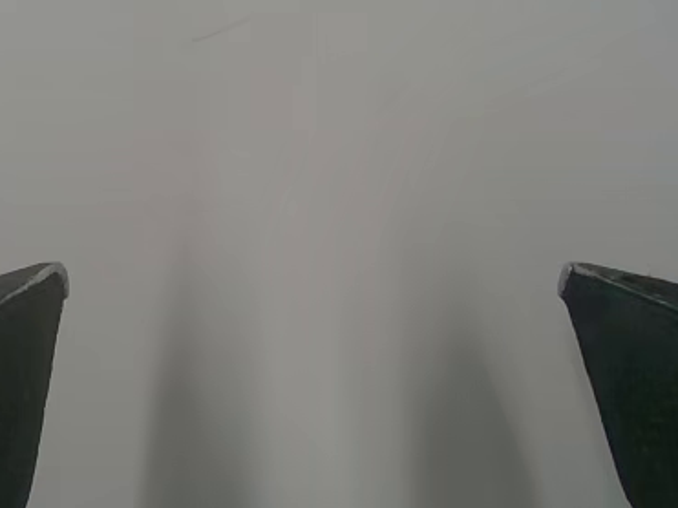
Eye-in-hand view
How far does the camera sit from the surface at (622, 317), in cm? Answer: about 9.0 centimeters
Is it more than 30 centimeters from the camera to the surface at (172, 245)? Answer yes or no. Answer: no
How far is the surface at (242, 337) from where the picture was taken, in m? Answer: about 0.133 meters
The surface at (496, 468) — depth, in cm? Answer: about 12.2 centimeters
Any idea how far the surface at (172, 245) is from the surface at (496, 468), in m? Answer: about 0.070 meters
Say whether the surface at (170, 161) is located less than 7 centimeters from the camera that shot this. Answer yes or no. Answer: no
